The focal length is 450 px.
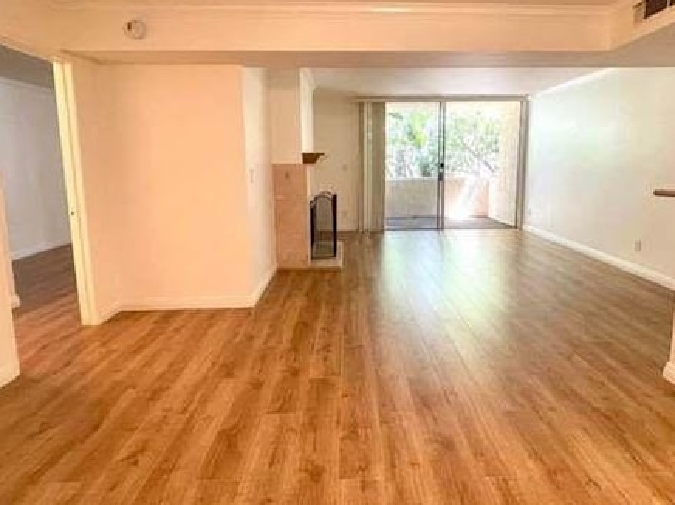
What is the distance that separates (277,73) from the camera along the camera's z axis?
471 centimetres

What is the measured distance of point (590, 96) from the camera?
18.1 feet

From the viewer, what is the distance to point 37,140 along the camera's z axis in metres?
6.28

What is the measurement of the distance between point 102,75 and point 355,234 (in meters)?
4.83

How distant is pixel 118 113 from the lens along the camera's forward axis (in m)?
3.56

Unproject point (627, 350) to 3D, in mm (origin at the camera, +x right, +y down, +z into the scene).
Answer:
(1896, 635, 2877)

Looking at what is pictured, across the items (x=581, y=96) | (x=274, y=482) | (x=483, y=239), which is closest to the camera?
(x=274, y=482)

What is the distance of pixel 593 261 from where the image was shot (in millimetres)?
5298

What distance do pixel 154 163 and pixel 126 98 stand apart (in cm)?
54

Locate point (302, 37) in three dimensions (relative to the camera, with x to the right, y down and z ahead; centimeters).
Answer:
(-23, -146, 298)

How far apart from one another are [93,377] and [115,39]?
218 centimetres

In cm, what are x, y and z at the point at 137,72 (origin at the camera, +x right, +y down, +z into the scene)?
(-155, -141, 348)

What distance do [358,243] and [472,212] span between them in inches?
148

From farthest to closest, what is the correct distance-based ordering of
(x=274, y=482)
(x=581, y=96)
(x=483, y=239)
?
1. (x=483, y=239)
2. (x=581, y=96)
3. (x=274, y=482)

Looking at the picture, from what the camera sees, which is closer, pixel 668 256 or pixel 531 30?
pixel 531 30

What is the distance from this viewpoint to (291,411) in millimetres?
2319

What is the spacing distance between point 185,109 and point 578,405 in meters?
3.36

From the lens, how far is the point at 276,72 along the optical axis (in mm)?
4690

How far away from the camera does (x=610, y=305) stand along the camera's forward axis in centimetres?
373

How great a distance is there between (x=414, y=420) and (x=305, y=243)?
3.22 meters

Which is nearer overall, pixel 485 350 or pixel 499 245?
pixel 485 350

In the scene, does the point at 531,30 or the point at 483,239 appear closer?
the point at 531,30

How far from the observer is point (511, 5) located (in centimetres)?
289
